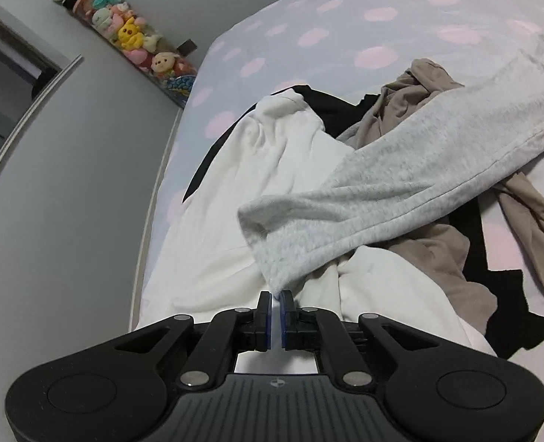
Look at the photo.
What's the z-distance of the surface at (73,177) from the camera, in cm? roughly 98 centimeters
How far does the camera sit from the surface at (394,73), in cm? roughly 30 centimeters
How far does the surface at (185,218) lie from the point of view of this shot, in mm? roughly 313 millimeters
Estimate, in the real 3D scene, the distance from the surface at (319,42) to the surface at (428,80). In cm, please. roughly 29 centimeters
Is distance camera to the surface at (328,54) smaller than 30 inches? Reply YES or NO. YES
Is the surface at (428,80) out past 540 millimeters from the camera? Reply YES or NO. NO
